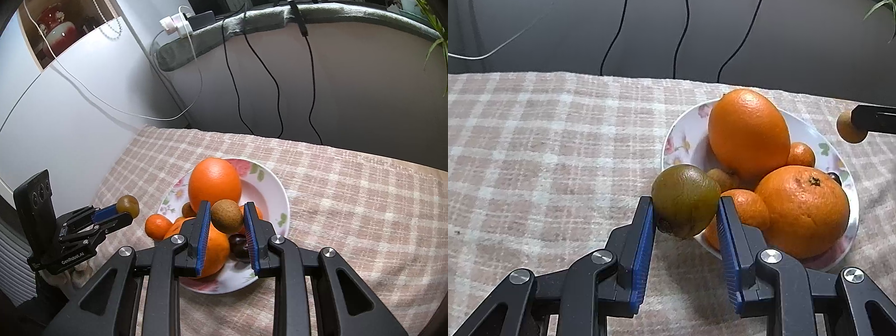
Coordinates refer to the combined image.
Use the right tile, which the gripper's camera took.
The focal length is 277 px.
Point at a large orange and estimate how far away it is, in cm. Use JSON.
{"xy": [748, 131], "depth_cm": 19.9}
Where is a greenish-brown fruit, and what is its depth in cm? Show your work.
Position in the image: (686, 201)
Endpoints: (671, 235), (695, 166)
Size in the image = sqrt((695 - 671)**2 + (235 - 166)**2) = 73 px
Physical size ~ 3.2 cm
Distance = focal length * physical size / size in the image = 277 * 3.2 / 73 = 12.1 cm
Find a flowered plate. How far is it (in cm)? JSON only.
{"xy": [688, 127], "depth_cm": 23.3}
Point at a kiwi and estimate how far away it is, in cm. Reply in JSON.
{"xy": [849, 127], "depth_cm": 17.7}
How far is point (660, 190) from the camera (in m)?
0.12
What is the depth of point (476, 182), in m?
0.17
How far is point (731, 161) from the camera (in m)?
0.21
